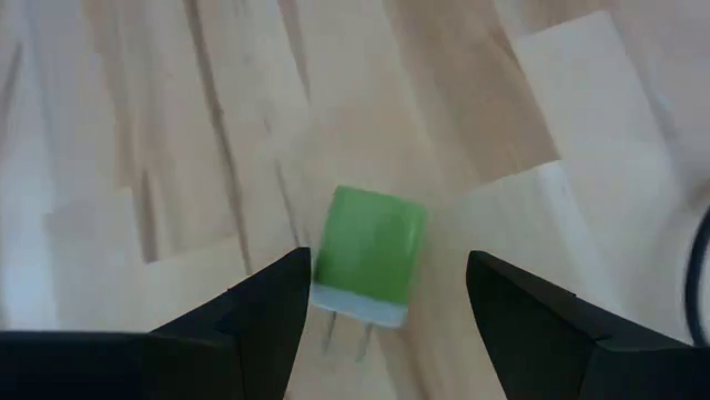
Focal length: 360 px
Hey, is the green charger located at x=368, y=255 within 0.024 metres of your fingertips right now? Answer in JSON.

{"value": true}

